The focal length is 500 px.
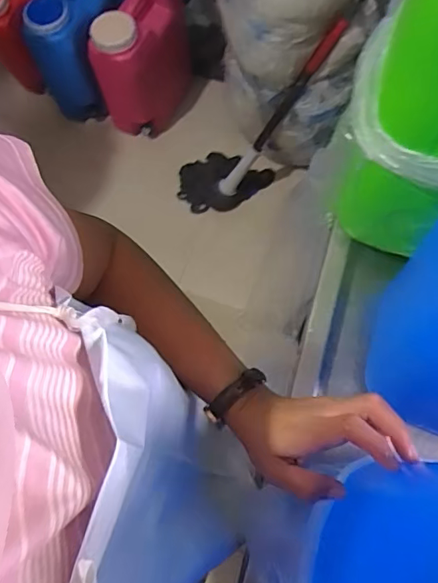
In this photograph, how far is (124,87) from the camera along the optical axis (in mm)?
1349

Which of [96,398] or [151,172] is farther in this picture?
[151,172]

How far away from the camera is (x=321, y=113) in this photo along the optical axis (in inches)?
48.12

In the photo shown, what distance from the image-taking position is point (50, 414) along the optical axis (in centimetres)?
26.2

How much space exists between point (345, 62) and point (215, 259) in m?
0.655

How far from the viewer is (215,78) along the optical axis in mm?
1624

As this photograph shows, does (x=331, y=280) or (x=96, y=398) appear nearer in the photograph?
(x=96, y=398)

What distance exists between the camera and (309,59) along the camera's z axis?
111.3cm

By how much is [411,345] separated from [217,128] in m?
1.283

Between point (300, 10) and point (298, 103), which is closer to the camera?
point (300, 10)

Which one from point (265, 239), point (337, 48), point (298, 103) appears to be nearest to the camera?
point (337, 48)

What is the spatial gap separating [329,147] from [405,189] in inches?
5.55

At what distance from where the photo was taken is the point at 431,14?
1.067 ft

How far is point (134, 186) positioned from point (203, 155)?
0.784 feet

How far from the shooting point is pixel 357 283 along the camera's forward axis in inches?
22.78

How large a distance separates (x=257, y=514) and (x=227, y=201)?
42.39 inches

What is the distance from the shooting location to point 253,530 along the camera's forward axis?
52.3 centimetres

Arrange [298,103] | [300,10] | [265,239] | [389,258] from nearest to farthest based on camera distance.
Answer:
[389,258] < [300,10] < [298,103] < [265,239]

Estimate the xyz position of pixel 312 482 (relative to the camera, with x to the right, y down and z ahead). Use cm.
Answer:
(6.9, 14.1, 37.9)

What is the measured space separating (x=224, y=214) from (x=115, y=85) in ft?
1.582

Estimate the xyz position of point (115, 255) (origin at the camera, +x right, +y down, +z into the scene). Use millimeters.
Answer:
(-97, -34, 469)

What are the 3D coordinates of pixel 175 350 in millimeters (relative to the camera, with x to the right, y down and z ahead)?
(-40, 54, 466)

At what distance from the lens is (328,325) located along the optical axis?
579 mm
